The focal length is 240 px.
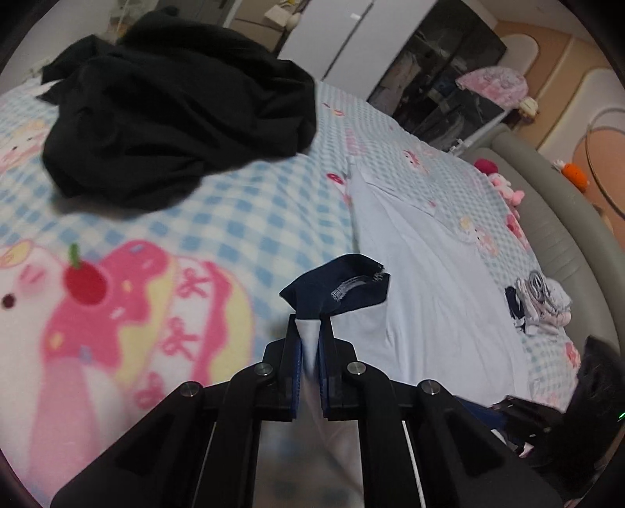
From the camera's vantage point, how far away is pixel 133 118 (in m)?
0.150

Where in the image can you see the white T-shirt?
(429, 305)

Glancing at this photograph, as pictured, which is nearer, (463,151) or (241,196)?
(241,196)

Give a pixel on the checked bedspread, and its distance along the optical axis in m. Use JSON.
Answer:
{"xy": [234, 218], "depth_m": 0.181}

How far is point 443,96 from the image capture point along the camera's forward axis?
1484mm

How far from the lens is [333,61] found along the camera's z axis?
1362mm

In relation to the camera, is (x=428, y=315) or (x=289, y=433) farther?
(x=428, y=315)

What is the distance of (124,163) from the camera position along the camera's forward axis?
0.141 meters

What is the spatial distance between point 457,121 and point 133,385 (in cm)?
254.4

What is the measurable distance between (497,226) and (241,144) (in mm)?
833

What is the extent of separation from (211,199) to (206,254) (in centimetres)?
6.6

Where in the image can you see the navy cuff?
[340, 289]

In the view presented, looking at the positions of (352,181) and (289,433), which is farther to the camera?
(352,181)

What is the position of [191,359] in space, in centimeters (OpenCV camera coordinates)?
(-6.0, 5.2, 10.6)

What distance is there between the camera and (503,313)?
330 mm

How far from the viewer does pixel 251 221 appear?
18.7cm

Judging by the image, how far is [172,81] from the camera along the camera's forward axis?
158 millimetres

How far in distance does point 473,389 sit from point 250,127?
15.10 inches

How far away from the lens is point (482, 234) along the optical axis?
1.946 feet

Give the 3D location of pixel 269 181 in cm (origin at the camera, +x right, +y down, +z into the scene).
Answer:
(-3.9, -7.9, 23.5)

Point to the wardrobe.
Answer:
(351, 35)
